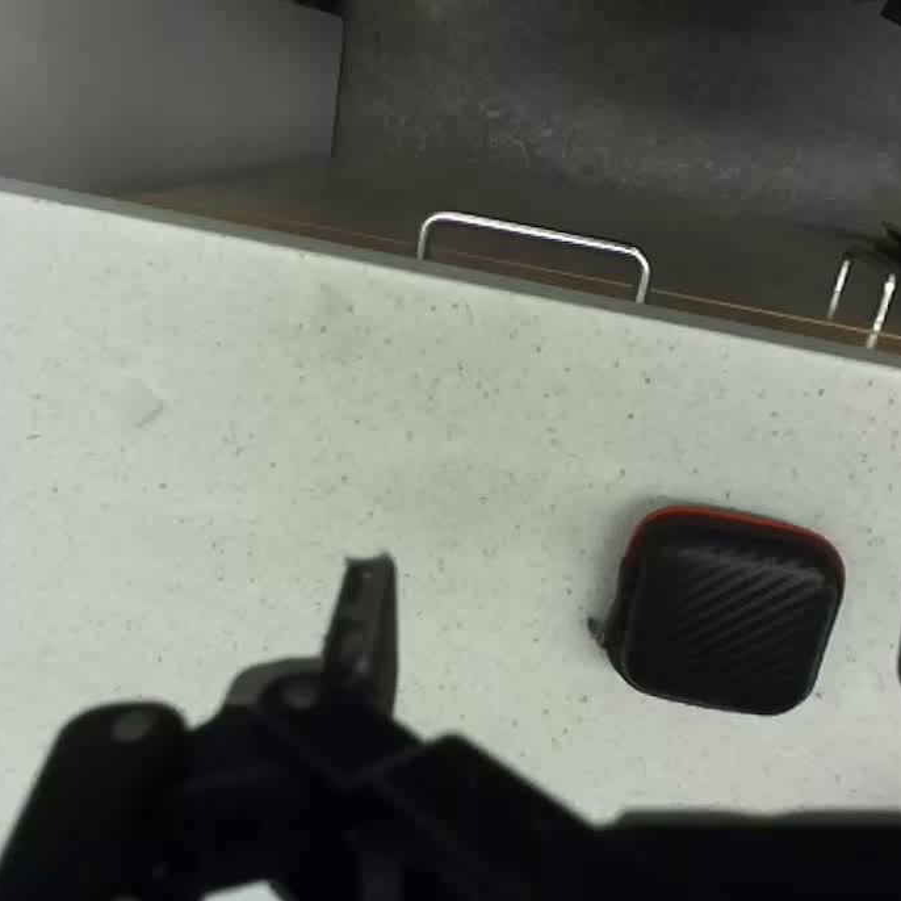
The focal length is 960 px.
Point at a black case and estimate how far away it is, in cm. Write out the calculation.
Pixel: (726, 619)
Endpoints: (616, 581), (829, 639)
Span in the image = sqrt((829 - 616)**2 + (639 - 581)**2) = 221 px
Physical span ~ 7.6 cm
Depth = focal length * physical span / span in the image = 960 * 7.6 / 221 = 33.0 cm
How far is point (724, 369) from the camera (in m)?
0.330
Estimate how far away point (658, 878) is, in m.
0.077
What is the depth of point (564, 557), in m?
0.364
